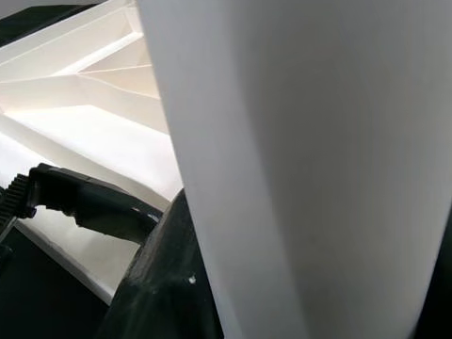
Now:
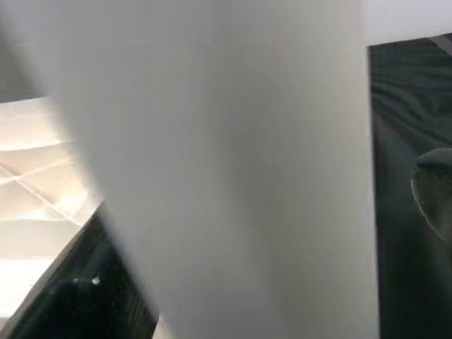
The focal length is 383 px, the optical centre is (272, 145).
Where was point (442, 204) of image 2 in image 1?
on the gripper
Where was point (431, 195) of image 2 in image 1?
on the gripper
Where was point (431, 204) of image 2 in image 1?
on the gripper
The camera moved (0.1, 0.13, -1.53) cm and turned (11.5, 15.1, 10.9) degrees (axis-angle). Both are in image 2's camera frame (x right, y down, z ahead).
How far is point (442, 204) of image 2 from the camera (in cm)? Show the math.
In image 1: it moves with the camera, so can't triangulate
Depth by eye ≈ 7.8 cm
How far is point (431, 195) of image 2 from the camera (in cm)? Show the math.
In image 1: it moves with the camera, so can't triangulate
Depth by eye ≈ 8.1 cm
